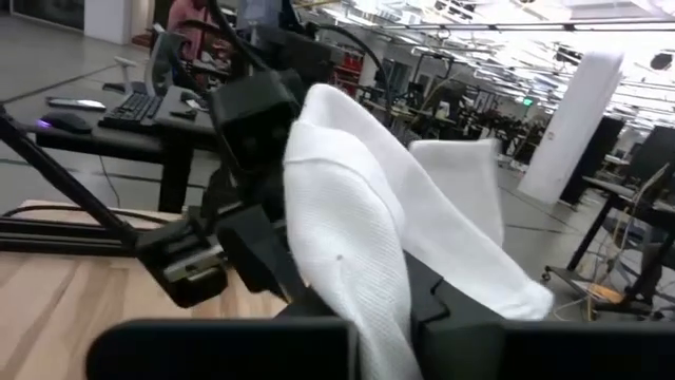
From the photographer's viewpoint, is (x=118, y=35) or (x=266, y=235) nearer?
(x=266, y=235)

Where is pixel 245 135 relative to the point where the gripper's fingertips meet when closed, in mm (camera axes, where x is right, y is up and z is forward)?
(-66, 52, 95)

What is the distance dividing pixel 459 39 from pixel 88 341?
6147 mm

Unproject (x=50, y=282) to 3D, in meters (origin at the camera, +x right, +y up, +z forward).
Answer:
(-0.440, -0.138, 0.521)

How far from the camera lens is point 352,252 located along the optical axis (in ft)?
0.269

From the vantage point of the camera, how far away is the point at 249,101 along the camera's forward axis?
0.203 meters

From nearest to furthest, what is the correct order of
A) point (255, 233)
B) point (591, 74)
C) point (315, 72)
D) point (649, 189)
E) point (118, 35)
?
1. point (255, 233)
2. point (315, 72)
3. point (649, 189)
4. point (591, 74)
5. point (118, 35)

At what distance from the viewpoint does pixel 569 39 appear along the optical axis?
520.0 cm

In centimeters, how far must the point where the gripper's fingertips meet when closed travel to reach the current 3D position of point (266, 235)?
10.2

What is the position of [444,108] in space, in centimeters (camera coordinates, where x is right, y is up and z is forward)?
(153.9, 120.3, 494.0)

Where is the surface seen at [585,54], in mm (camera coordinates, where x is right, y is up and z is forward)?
(3634, 2011, 4987)

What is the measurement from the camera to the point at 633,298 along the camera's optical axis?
9.167 ft

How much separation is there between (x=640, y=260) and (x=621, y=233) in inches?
12.76

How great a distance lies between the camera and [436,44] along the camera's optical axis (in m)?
5.609

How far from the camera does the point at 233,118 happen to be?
0.646 ft

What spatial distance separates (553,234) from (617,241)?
1.522m

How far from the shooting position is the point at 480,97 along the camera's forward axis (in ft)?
18.957

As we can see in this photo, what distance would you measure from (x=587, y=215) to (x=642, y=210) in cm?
374.3

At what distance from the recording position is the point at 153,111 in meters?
1.192

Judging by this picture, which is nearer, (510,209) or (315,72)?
(315,72)

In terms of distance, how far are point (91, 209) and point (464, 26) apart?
605.0 cm

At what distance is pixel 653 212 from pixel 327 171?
323.4cm

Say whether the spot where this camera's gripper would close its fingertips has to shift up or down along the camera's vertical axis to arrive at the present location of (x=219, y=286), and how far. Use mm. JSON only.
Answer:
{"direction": "down", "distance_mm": 46}

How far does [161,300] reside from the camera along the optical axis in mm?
552

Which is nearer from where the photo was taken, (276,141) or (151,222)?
(276,141)

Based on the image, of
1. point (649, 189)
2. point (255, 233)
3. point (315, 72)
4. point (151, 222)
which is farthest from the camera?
point (649, 189)

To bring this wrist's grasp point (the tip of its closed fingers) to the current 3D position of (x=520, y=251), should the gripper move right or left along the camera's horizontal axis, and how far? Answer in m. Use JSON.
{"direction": "right", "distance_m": 1.909}
